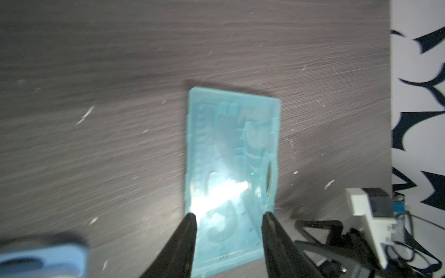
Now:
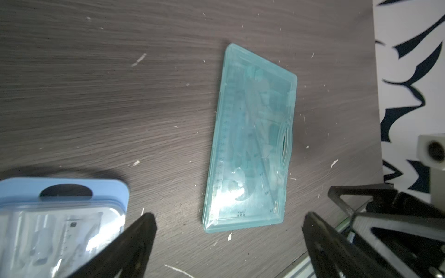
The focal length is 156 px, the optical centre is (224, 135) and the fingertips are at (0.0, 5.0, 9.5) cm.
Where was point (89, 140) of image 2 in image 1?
[39, 207]
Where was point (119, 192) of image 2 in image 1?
[74, 257]
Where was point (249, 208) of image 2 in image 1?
[232, 247]
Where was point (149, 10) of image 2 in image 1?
[92, 57]
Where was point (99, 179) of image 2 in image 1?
[51, 247]
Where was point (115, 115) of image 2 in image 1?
[64, 177]
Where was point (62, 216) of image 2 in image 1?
out of view
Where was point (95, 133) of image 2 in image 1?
[44, 198]
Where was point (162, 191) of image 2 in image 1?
[126, 242]
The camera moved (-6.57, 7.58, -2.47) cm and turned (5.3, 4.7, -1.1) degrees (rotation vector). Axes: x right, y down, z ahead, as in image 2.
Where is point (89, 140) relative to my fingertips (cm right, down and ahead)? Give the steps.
In image 1: (39, 207)
Lens distortion: small
Without the rotation = (39, 207) rotated by (-5.3, -4.7, 1.1) degrees = (-8, 231)
Shift in x = -8 - 89 = -97 px
Pixels from centre = -8 - 224 = -232 px
Depth = (focal length · move right - pixels from centre · move ahead) / shift = (156 · (-6.57) - (-232) · (-2.47)) / (-97) = (-1024.92 - 573.04) / (-97) = -1597.96 / (-97) = 16.5 cm
Right of the camera = (x - centre x) · depth / focal length = (89 - 224) · 16.5 / 156 = -14.3 cm
Down from the camera = (y - centre y) · depth / focal length = (140 - 135) · 16.5 / 156 = 0.5 cm
From the fingertips = (right, down, depth) - fingertips = (-14.3, 0.5, 16.5) - (0.0, 5.0, 9.5) = (-14.3, -4.5, 7.0) cm
Between the fingers? no
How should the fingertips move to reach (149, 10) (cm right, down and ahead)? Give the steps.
In image 1: (92, 57)
Lens distortion: small
Without the rotation = (92, 57) rotated by (-5.3, -4.7, 1.1) degrees = (76, 67)
Shift in x = 76 - 149 = -73 px
Pixels from centre = 76 - 224 = -148 px
Depth = (focal length · move right - pixels from centre · move ahead) / shift = (156 · (-6.57) - (-148) · (-2.47)) / (-73) = (-1024.92 - 365.56) / (-73) = -1390.48 / (-73) = 19.0 cm
Right of the camera ≈ -9.2 cm
Down from the camera ≈ -14.2 cm
From the fingertips = (right, down, depth) - fingertips = (-9.2, -14.2, 19.0) - (0.0, 5.0, 9.5) = (-9.2, -19.2, 9.5) cm
Between the fingers? no
